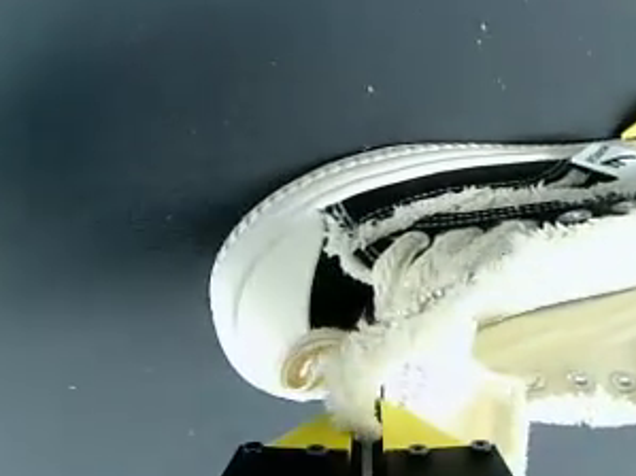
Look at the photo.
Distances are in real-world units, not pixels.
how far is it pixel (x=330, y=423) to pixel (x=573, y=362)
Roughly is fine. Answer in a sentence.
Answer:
Between pixel (x=330, y=423) and pixel (x=573, y=362), the distance is 9 centimetres.
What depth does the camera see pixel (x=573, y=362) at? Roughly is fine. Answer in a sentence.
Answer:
From the lens, pixel (x=573, y=362) is about 14 centimetres away.
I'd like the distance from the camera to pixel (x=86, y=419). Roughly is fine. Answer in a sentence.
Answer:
From the lens, pixel (x=86, y=419) is about 24 centimetres away.
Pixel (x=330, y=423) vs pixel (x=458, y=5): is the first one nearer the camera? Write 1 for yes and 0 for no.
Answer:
1
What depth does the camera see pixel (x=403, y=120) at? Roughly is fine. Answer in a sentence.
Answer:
In camera coordinates, pixel (x=403, y=120) has a depth of 19 centimetres.
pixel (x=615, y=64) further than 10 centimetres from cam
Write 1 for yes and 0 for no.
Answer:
1
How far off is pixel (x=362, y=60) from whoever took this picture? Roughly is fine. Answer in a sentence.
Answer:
In this image, the depth of pixel (x=362, y=60) is roughly 19 centimetres.
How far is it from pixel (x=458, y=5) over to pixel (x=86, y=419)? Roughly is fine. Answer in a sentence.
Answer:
Measured in 3D, the distance from pixel (x=458, y=5) to pixel (x=86, y=419) is 31 centimetres.
